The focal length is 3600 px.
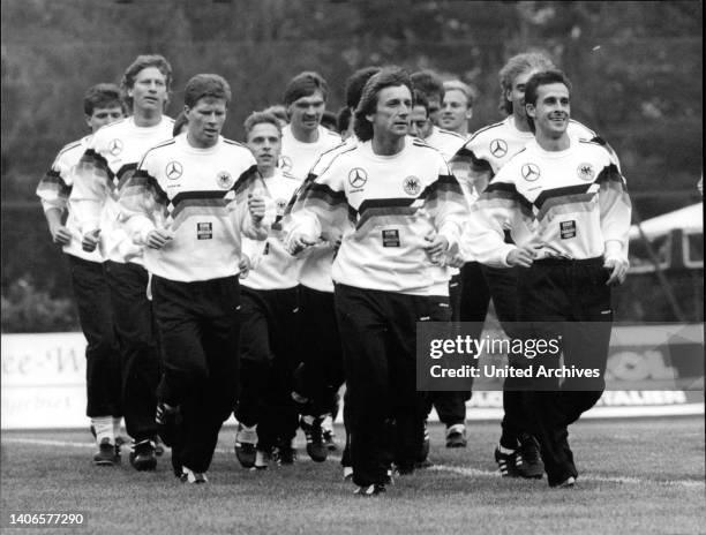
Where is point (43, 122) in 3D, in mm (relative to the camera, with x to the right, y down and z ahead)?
(-2867, -1340, 33281)

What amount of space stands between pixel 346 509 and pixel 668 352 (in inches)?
657

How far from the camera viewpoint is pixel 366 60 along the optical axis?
115 feet

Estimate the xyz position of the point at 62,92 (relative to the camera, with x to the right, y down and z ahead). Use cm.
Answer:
(-273, -164, 3378)

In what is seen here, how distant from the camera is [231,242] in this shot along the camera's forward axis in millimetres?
20000

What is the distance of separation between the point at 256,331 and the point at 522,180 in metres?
4.04

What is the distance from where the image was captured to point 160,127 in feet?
76.5

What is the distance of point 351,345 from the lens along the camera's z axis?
1867 centimetres

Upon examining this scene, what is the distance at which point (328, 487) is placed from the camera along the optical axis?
1994cm

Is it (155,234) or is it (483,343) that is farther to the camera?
(483,343)

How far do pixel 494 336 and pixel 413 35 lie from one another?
83.8 feet

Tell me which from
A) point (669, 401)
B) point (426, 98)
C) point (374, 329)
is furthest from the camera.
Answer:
point (669, 401)

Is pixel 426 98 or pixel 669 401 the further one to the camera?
pixel 669 401

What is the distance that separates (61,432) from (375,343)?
49.1ft

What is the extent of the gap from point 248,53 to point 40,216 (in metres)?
2.60

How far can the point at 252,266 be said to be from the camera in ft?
66.8

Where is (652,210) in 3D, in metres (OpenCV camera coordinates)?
(2.83, -0.54, 33.94)

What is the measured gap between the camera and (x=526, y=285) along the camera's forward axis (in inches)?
747

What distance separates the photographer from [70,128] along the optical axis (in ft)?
109

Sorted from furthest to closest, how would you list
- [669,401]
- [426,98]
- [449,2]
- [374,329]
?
[449,2] > [669,401] > [426,98] > [374,329]

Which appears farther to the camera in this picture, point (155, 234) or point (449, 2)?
point (449, 2)

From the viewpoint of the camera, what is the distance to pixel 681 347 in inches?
1334

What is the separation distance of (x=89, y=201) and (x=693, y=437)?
6358 mm
